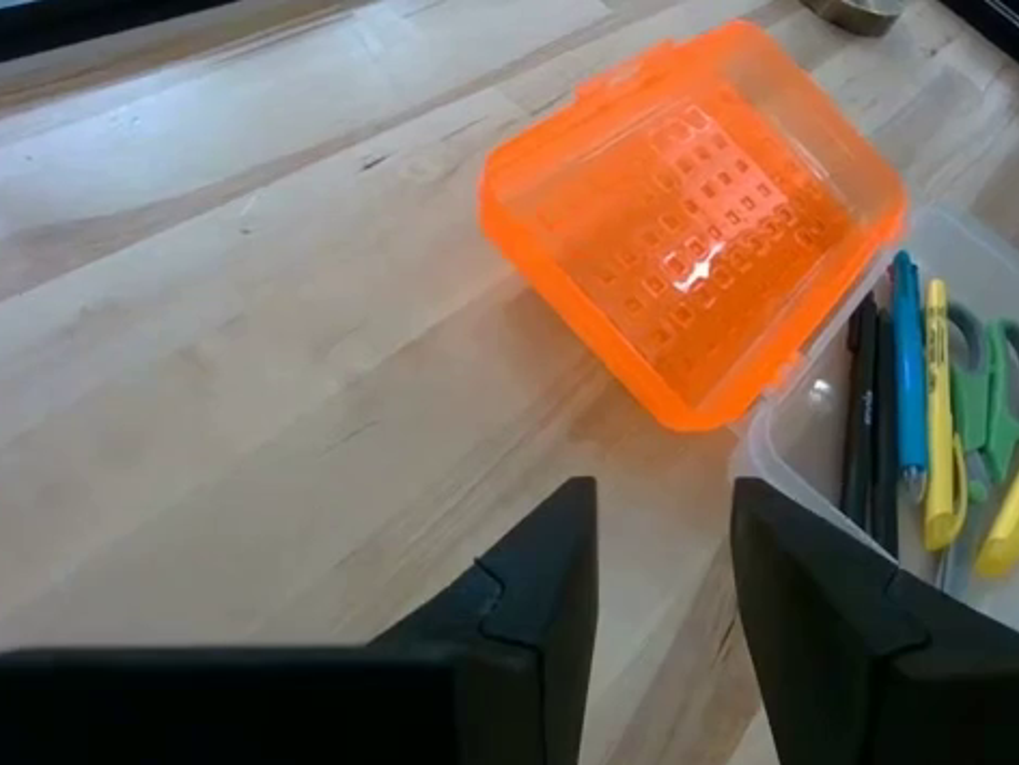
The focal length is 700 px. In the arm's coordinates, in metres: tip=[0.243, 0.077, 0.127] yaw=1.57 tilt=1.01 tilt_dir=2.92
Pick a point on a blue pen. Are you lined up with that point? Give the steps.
Blue pen: at (910, 341)
Where the gripper would land if lowered straight down: (498, 699)
Error right in the image ≈ 0.177 m
Error up in the image ≈ 0.168 m
Image right, in the arm's axes = (cos(yaw), sin(yaw)) = (cos(1.57), sin(1.57)) = (0.001, 1.000)
Image up, in the arm's axes = (-sin(yaw), cos(yaw)) = (-1.000, 0.001)
Move = error right · image right + error up · image up = 0.177 · (0.001, 1.000) + 0.168 · (-1.000, 0.001) = (-0.168, 0.177) m
Target = tip + move = (0.243, 0.077) + (-0.168, 0.177) = (0.075, 0.254) m
Length of the move = √((-0.168)² + 0.177²) = 0.244 m
Lined up (within 0.02 m)? 0.244 ≥ 0.02, so no
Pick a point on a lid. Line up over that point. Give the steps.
Lid: at (694, 203)
Where the gripper would land if lowered straight down: (498, 699)
Error right in the image ≈ 0.071 m
Error up in the image ≈ 0.231 m
Image right, in the arm's axes = (cos(yaw), sin(yaw)) = (cos(1.57), sin(1.57)) = (0.001, 1.000)
Image up, in the arm's axes = (-sin(yaw), cos(yaw)) = (-1.000, 0.001)
Move = error right · image right + error up · image up = 0.071 · (0.001, 1.000) + 0.231 · (-1.000, 0.001) = (-0.231, 0.071) m
Target = tip + move = (0.243, 0.077) + (-0.231, 0.071) = (0.012, 0.148) m
Length of the move = √((-0.231)² + 0.071²) = 0.242 m
Lined up to begin with (within 0.02 m)? 0.242 ≥ 0.02, so no
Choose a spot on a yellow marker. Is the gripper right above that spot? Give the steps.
Yellow marker: at (1015, 529)
Where the gripper would land if lowered straight down: (498, 699)
Error right in the image ≈ 0.214 m
Error up in the image ≈ 0.080 m
Image right, in the arm's axes = (cos(yaw), sin(yaw)) = (cos(1.57), sin(1.57)) = (0.001, 1.000)
Image up, in the arm's axes = (-sin(yaw), cos(yaw)) = (-1.000, 0.001)
Move = error right · image right + error up · image up = 0.214 · (0.001, 1.000) + 0.080 · (-1.000, 0.001) = (-0.080, 0.214) m
Target = tip + move = (0.243, 0.077) + (-0.080, 0.214) = (0.163, 0.291) m
Length of the move = √((-0.080)² + 0.214²) = 0.228 m
Lined up (within 0.02 m)? 0.228 ≥ 0.02, so no
